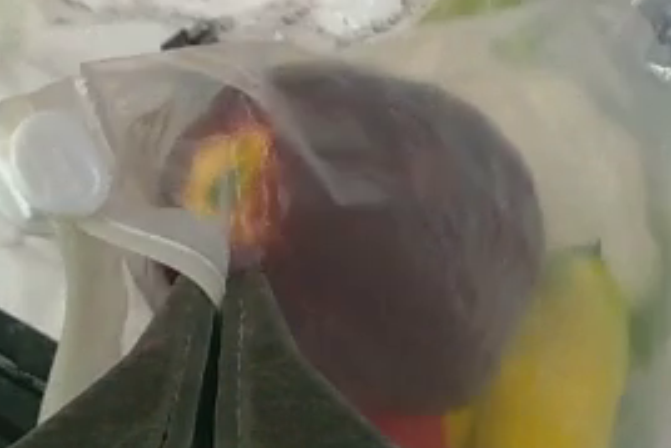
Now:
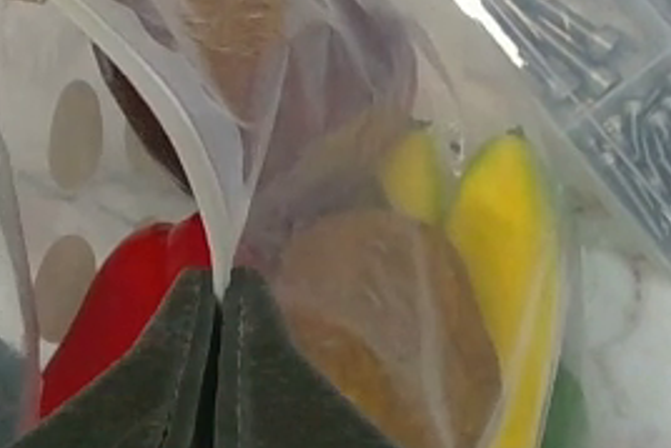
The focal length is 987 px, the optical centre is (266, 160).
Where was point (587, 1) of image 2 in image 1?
out of view
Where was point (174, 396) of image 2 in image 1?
on the gripper
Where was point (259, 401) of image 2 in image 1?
on the gripper
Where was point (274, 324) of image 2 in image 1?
on the gripper
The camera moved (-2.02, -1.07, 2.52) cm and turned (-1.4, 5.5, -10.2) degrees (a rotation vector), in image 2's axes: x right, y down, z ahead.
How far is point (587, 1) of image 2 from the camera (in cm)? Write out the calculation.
Match in image 1: out of view, so can't triangulate
Depth ≈ 34.7 cm
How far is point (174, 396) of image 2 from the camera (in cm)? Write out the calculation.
Match in image 1: it moves with the camera, so can't triangulate
Depth ≈ 9.6 cm
